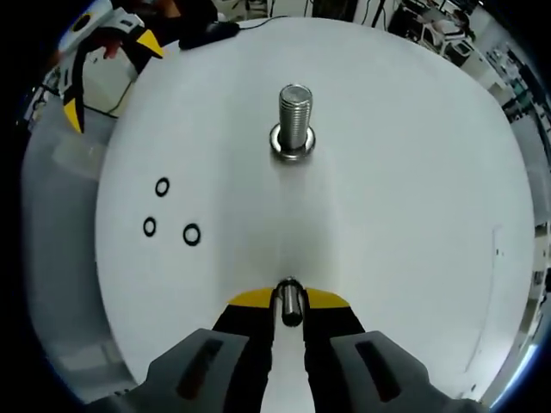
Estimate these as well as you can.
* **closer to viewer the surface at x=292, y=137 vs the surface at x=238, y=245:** the surface at x=292, y=137
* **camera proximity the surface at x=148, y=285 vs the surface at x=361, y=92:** the surface at x=148, y=285
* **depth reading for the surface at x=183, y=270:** 0.135 metres
